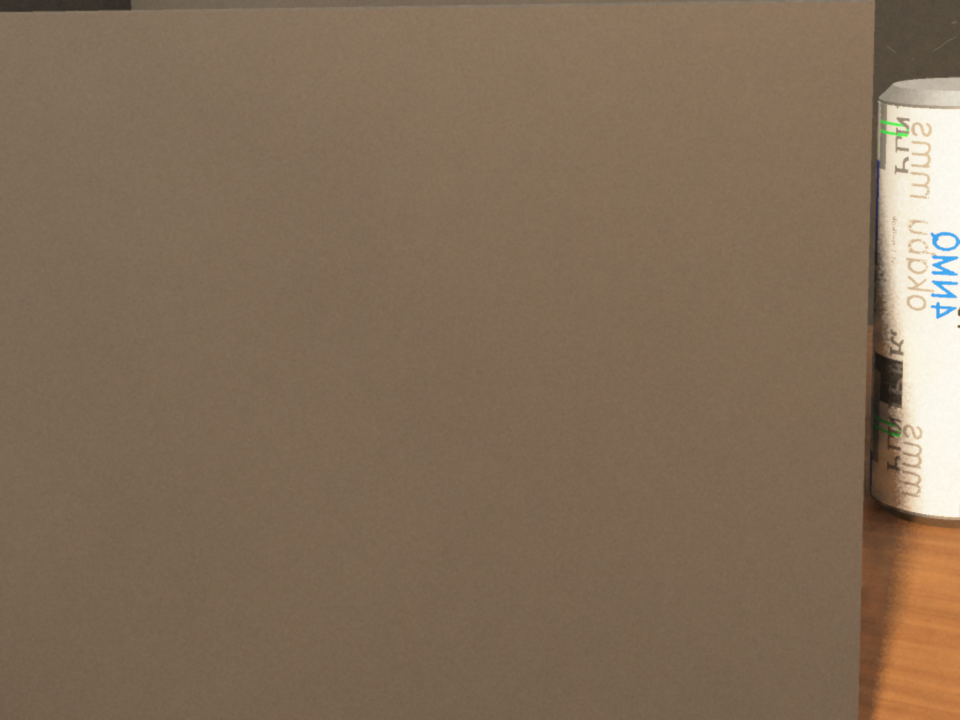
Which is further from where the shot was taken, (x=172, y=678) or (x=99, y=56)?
(x=172, y=678)

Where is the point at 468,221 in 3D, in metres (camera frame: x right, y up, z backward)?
(-0.002, 0.029, -0.397)

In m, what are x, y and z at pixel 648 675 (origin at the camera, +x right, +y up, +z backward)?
(0.036, -0.068, -0.413)

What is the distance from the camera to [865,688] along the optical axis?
475mm

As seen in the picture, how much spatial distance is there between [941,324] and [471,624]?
22.3 centimetres

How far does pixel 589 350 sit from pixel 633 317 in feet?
0.04

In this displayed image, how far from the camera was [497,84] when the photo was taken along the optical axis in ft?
1.28

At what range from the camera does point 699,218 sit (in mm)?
389

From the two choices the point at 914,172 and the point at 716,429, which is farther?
the point at 914,172

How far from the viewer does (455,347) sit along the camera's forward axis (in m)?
0.40

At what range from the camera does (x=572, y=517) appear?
0.41 meters

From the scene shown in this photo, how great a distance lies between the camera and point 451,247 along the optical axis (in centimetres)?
39.9

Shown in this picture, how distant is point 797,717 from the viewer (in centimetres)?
41.0

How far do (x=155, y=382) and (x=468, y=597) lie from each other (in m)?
0.08

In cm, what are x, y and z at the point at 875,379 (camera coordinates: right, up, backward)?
(12.4, -0.6, -60.2)

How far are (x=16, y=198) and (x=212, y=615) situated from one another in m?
0.10

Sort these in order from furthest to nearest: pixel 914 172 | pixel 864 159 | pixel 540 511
1. pixel 914 172
2. pixel 540 511
3. pixel 864 159

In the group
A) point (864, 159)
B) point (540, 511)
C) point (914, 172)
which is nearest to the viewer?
point (864, 159)

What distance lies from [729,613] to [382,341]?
0.306ft

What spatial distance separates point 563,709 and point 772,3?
0.16m

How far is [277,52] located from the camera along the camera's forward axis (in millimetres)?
395

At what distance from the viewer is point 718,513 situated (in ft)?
1.32
